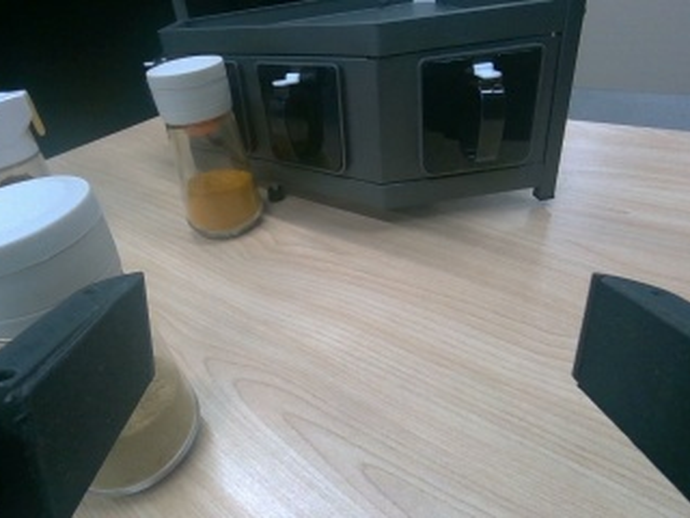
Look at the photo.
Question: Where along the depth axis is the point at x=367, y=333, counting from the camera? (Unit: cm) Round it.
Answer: It's about 27 cm away.

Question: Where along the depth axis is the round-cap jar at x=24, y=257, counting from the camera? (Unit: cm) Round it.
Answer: It's about 14 cm away.

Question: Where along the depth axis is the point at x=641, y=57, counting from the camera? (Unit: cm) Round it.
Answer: It's about 133 cm away.

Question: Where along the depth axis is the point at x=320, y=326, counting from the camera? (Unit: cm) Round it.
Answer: It's about 28 cm away.

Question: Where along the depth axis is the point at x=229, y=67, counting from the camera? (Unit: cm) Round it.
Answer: It's about 38 cm away.

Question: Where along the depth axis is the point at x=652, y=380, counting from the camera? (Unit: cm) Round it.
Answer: It's about 8 cm away.

